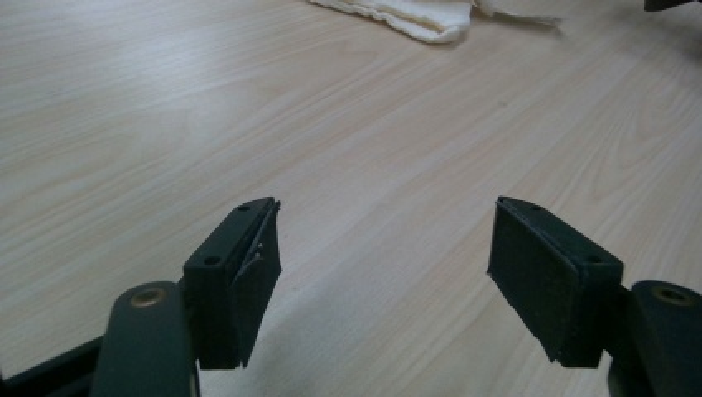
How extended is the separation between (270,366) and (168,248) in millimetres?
64

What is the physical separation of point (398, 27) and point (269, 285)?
248mm

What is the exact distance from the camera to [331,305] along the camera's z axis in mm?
148

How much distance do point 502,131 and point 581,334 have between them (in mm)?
179

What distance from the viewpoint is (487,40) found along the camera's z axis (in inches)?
11.37

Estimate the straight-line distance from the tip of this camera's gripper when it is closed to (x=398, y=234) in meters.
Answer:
0.061

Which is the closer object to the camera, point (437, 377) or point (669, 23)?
point (437, 377)

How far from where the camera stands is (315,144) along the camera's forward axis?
0.195m

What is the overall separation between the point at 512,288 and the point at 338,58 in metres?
0.198

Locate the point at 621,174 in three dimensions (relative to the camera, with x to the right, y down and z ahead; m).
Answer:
(0.169, -0.015, 0.223)

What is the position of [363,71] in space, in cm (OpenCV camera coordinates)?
(0.8, -8.4, 23.8)

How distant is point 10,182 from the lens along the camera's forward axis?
0.504 ft

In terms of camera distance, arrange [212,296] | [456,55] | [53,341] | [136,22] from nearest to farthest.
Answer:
[212,296] → [53,341] → [136,22] → [456,55]

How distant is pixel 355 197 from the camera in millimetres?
180

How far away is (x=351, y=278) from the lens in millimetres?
155

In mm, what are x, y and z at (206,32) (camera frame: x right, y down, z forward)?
(-96, -110, 236)

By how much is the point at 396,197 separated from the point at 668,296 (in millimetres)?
126

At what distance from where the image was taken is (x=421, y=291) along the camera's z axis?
0.157 metres

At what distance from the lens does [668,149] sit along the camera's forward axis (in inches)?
9.66

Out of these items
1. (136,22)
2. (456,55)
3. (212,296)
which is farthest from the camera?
(456,55)

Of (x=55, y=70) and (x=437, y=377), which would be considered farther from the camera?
(x=55, y=70)

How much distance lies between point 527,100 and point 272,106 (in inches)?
6.90

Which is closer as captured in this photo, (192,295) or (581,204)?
(192,295)

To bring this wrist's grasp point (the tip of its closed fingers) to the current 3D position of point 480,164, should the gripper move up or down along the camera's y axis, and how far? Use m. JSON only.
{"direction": "up", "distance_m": 0.027}

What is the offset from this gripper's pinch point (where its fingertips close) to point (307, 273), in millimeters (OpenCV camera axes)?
(-28, 25, 40)

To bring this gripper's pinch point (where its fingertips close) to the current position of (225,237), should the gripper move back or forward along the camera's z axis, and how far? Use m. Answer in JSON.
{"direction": "back", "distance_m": 0.037}

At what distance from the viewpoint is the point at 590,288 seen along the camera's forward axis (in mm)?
66
